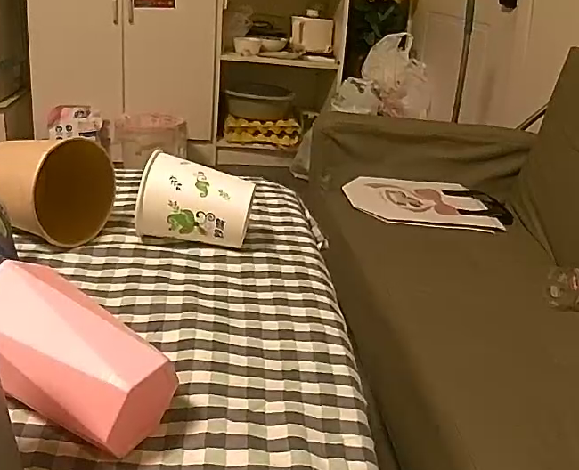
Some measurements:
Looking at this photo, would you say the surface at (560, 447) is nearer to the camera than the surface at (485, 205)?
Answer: Yes
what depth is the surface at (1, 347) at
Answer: The surface at (1, 347) has a depth from the camera of 8.6 inches.
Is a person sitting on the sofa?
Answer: No, nobody is sitting on the sofa.
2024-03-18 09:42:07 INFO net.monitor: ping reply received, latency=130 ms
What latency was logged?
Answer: The logged latency was 130 ms.
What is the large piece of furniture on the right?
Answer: It is a sofa with a plain, dark brownish-grey cover.
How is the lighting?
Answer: The scene is lit by a dim, warm, yellowish indoor light.
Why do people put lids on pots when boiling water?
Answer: A lid traps heat, so the water boils faster and uses less energy.
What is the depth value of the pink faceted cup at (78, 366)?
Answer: From where the picture was taken, the pink faceted cup at (78, 366) is about 8.4 inches away.
